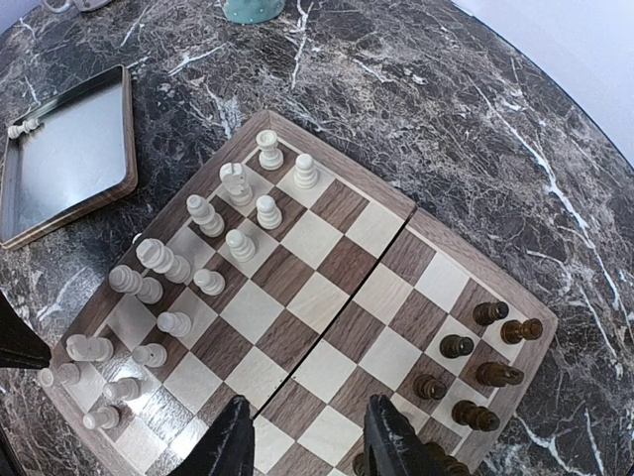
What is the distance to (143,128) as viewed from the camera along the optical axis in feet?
0.94

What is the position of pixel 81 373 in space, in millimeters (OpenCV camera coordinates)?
(-162, 96, 193)

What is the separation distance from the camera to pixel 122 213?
0.850 feet

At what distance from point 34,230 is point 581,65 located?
2.058 ft

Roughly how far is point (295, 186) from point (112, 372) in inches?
7.24

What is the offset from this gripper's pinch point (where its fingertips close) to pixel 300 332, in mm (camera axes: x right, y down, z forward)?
(-5, 6, 111)

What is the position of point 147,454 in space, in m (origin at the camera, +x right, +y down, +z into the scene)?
(-0.107, 0.143, 0.177)

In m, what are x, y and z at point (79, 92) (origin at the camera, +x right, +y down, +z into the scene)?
(-0.265, -0.169, 0.308)

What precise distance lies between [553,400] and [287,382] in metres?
0.22

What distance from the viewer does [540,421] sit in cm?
20.1

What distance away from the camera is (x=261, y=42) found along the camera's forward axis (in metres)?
0.32

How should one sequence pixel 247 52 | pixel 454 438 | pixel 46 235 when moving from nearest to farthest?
pixel 454 438 → pixel 46 235 → pixel 247 52

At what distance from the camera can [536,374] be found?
213 millimetres

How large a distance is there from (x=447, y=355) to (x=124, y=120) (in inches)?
12.98

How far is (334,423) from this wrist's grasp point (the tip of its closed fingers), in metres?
0.11

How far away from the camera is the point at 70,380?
19.0 cm

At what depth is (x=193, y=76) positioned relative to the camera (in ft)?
1.01

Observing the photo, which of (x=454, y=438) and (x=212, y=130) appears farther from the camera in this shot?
(x=212, y=130)

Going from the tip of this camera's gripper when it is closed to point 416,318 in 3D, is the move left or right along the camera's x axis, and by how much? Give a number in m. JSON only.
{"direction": "right", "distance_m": 0.069}

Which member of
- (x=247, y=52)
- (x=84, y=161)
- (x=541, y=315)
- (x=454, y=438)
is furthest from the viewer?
(x=247, y=52)

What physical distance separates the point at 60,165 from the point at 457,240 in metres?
0.37

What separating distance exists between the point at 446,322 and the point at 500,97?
25.1cm

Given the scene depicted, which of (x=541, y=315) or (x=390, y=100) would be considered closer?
(x=541, y=315)

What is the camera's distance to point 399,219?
22.8cm

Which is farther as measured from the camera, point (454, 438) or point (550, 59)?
point (550, 59)

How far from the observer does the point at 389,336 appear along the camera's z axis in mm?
203

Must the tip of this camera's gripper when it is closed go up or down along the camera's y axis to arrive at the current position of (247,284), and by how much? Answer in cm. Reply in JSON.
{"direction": "up", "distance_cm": 2.3}
